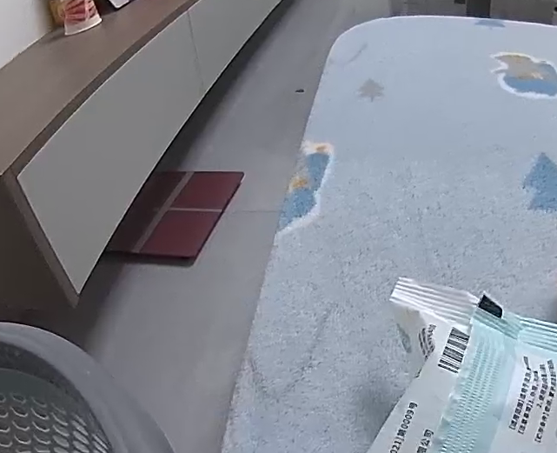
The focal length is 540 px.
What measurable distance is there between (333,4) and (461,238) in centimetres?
213.0

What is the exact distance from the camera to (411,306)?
0.540ft

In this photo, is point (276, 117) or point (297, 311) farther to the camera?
point (276, 117)

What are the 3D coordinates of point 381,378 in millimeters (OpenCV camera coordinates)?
(37, 54, 184)

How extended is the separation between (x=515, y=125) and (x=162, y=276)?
2.327 feet

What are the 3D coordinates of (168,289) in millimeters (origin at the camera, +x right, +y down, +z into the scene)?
(-187, 101, 886)

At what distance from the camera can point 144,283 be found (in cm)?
90.6

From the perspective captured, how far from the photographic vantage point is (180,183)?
3.642ft

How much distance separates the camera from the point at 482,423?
12.6 centimetres

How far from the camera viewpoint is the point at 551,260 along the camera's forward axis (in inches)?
8.56

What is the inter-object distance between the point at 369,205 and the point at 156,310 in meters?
0.654

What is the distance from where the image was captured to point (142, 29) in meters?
0.811

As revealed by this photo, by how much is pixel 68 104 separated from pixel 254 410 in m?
0.542

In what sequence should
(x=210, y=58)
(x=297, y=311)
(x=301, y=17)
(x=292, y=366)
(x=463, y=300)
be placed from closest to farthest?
1. (x=463, y=300)
2. (x=292, y=366)
3. (x=297, y=311)
4. (x=210, y=58)
5. (x=301, y=17)

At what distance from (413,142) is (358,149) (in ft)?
0.107

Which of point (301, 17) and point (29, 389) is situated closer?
point (29, 389)

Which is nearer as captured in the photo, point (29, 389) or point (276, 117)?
point (29, 389)

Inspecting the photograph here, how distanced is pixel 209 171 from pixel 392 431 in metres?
1.027

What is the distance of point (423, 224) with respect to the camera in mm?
247

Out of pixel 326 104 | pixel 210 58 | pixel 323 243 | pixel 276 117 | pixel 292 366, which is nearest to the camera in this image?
pixel 292 366

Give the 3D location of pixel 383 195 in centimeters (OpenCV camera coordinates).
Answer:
(5.3, -1.7, 26.8)

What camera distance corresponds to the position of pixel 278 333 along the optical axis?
8.20 inches

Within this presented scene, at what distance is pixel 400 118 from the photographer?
329 millimetres
